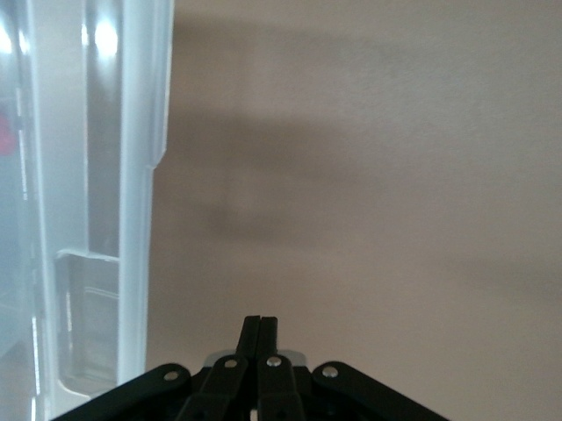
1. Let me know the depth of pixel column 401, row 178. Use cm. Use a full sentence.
Pixel column 401, row 178 has a depth from the camera of 30.7 cm.
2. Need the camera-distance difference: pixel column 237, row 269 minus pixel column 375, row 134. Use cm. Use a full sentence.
Along the depth axis, pixel column 237, row 269 lies beyond pixel column 375, row 134 by 5.3 cm.
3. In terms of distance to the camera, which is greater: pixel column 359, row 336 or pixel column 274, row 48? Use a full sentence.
Of pixel column 359, row 336 and pixel column 274, row 48, the one farther from the camera is pixel column 359, row 336.
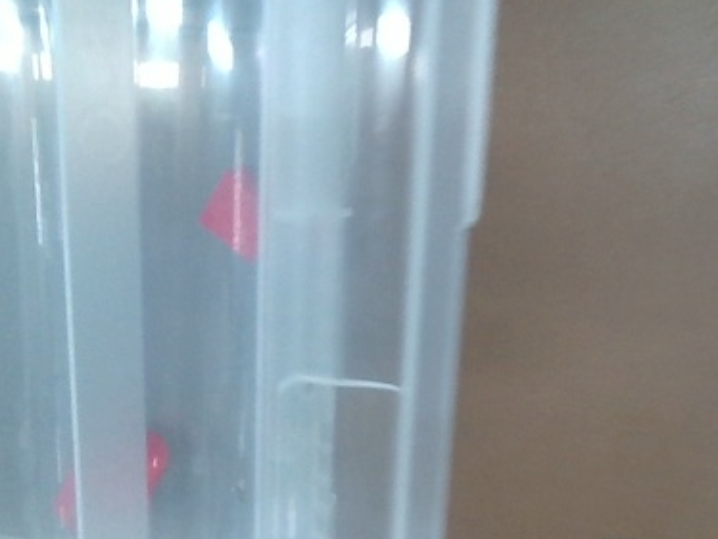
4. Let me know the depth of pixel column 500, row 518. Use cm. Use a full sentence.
Pixel column 500, row 518 has a depth from the camera of 40.2 cm.
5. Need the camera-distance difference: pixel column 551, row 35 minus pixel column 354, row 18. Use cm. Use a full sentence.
Along the depth axis, pixel column 551, row 35 lies beyond pixel column 354, row 18 by 12.6 cm.
